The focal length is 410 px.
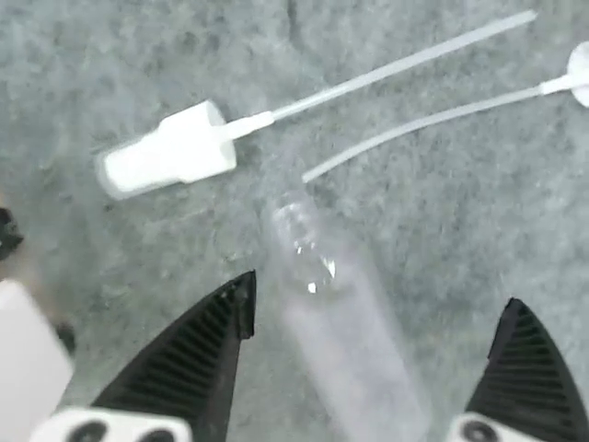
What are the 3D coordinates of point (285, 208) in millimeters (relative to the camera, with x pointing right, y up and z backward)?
(-7, 5, -167)

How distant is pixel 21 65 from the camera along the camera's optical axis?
0.14 m

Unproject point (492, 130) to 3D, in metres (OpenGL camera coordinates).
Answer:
(0.077, 0.037, -0.168)

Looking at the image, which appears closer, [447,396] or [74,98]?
[74,98]

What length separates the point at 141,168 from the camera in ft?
0.46

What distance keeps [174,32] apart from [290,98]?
0.146 ft

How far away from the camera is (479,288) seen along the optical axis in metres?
0.20

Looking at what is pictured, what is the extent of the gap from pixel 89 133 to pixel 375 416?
185mm

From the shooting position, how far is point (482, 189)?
0.18 meters

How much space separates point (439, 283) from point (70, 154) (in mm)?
161

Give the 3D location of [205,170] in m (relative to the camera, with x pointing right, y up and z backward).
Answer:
(-0.033, 0.017, -0.140)

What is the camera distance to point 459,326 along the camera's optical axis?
201mm

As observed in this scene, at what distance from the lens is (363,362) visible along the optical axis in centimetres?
20.0

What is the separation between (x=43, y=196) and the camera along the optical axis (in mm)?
154

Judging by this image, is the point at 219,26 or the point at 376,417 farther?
the point at 376,417

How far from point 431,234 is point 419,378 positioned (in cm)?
7.9

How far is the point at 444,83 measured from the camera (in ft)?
0.52

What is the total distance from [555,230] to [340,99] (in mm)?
117

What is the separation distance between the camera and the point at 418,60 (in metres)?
0.15

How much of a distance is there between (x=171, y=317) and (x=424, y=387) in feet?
0.43
